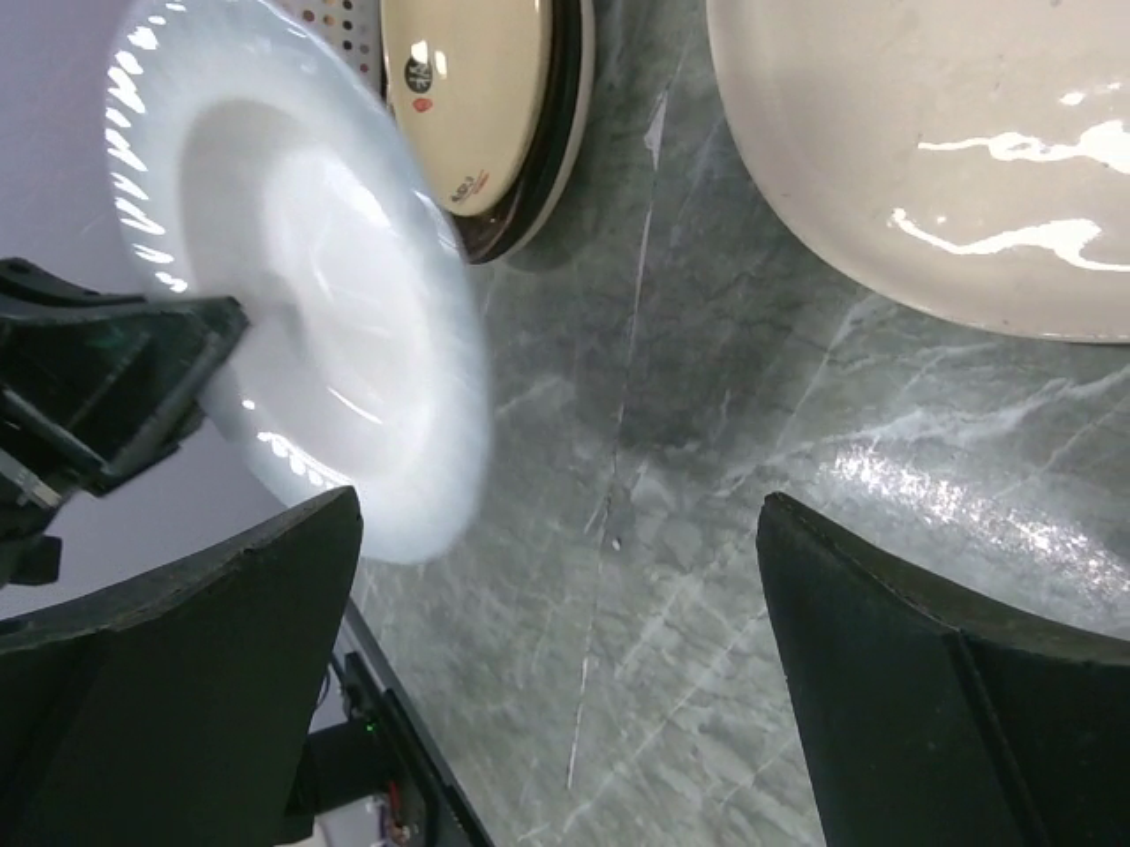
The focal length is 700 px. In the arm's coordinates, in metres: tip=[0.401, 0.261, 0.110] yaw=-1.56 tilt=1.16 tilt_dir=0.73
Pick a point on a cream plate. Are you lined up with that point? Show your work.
Cream plate: at (940, 145)
Where the gripper would land, going straight down: (834, 463)
Gap right in the image ~ 0.033 m
Gap up in the image ~ 0.080 m
Image right, in the arm's axes = (cos(yaw), sin(yaw)) = (cos(-1.56), sin(-1.56)) = (0.011, -1.000)
Image up, in the arm's axes = (-sin(yaw), cos(yaw)) = (1.000, 0.011)
Move = gap right * image right + gap up * image up = 0.033 * (0.011, -1.000) + 0.080 * (1.000, 0.011) = (0.080, -0.032) m
Goal = tip + move = (0.401, 0.261) + (0.080, -0.032) = (0.481, 0.229) m
Distance to move = sqrt(0.080**2 + (-0.032)**2) = 0.086 m
Lined up (within 0.02 m)? 0.086 >= 0.02, so no
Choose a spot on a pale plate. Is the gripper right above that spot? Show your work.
Pale plate: at (465, 62)
Where the gripper would land, going straight down: (834, 463)
Gap right in the image ~ -0.178 m
Gap up in the image ~ 0.162 m
Image right, in the arm's axes = (cos(yaw), sin(yaw)) = (cos(-1.56), sin(-1.56)) = (0.011, -1.000)
Image up, in the arm's axes = (-sin(yaw), cos(yaw)) = (1.000, 0.011)
Move = gap right * image right + gap up * image up = -0.178 * (0.011, -1.000) + 0.162 * (1.000, 0.011) = (0.160, 0.180) m
Goal = tip + move = (0.401, 0.261) + (0.160, 0.180) = (0.561, 0.441) m
Distance to move = sqrt(0.160**2 + 0.180**2) = 0.241 m
Lined up (within 0.02 m)? 0.241 >= 0.02, so no
